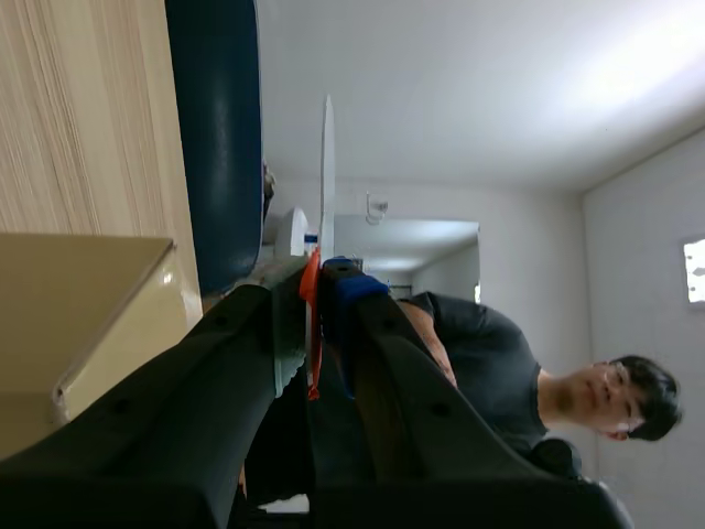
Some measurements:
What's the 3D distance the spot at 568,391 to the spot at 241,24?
Close to 0.97m.
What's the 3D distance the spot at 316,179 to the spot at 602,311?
Close to 1.84m.
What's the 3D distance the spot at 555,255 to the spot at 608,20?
Close to 1.53m.
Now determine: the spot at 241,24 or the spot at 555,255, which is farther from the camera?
The spot at 555,255 is the more distant one.
